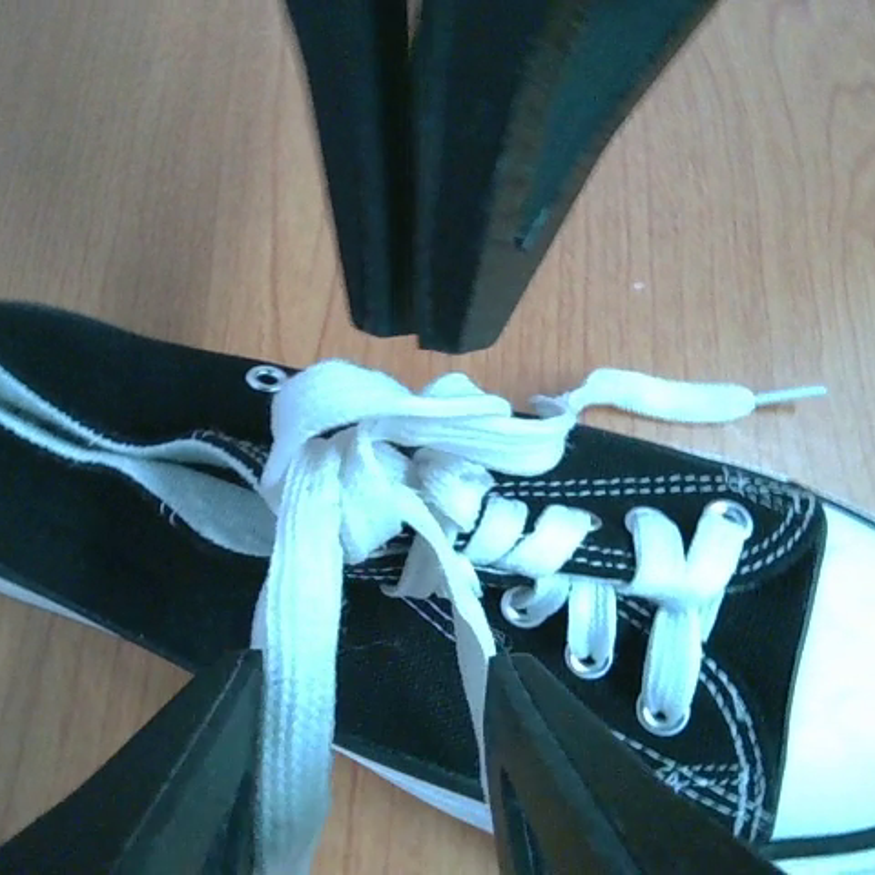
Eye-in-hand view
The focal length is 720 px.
Q: Is the closest approach of the TCP's axis to the shoe at (757, 637) within 3 centimeters? Yes or no?
A: no
Q: Robot, how far forward along the tool axis is the shoe at (757, 637) from your fingertips? (in cm) No need to be exact. Just the number.
A: 4
